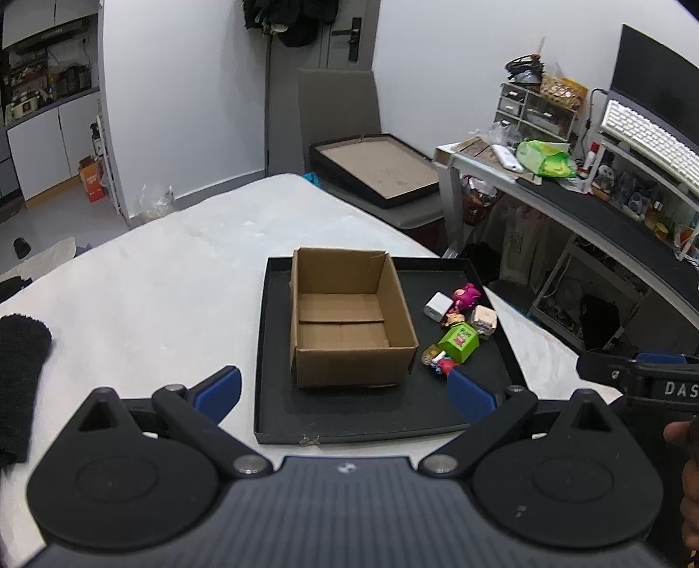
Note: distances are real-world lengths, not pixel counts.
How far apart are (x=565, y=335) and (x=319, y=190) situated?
2.675ft

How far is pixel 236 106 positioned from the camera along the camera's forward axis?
144.9 cm

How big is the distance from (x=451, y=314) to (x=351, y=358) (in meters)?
0.23

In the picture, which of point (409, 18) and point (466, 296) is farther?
point (409, 18)

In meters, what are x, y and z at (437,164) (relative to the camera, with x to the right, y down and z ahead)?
(0.188, -0.254, 0.604)

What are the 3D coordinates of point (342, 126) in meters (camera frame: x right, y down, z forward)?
(-0.007, -0.560, 1.012)

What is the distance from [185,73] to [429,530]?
1710mm

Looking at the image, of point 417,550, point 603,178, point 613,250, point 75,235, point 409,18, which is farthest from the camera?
point 75,235

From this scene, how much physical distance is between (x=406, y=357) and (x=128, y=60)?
1574mm

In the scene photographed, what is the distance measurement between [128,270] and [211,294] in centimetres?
21.5

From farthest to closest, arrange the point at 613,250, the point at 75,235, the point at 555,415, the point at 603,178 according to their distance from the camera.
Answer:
the point at 75,235 → the point at 603,178 → the point at 613,250 → the point at 555,415

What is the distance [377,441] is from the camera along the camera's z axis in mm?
375

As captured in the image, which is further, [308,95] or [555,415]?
[308,95]

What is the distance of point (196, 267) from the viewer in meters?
0.58

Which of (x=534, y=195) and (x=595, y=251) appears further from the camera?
(x=595, y=251)

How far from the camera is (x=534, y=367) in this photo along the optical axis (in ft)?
1.55

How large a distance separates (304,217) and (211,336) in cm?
37.9

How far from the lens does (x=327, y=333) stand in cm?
48.0

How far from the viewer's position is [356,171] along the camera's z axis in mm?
922

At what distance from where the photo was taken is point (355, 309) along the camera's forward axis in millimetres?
518

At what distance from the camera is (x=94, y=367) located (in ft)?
1.28

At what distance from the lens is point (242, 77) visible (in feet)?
4.47

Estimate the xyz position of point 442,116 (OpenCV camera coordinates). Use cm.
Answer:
(33.2, -59.1, 95.1)
